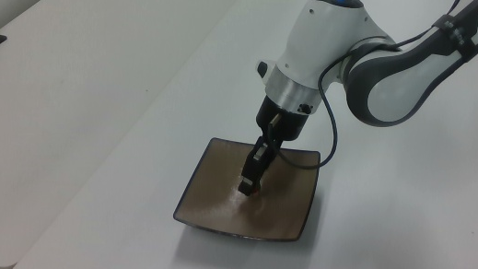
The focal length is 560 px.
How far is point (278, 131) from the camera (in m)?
0.85
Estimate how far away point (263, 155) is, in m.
0.87
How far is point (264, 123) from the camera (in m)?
0.86
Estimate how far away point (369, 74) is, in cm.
72.5
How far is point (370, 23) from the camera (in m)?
0.79
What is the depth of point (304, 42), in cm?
78.3
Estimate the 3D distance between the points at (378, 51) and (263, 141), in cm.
22.4
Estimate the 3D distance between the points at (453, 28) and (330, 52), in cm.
16.4
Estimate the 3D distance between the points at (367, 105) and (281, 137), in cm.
16.9
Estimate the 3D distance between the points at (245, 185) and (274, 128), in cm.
12.3
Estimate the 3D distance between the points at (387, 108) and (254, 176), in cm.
24.7
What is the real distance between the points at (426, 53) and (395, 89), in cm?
6.0
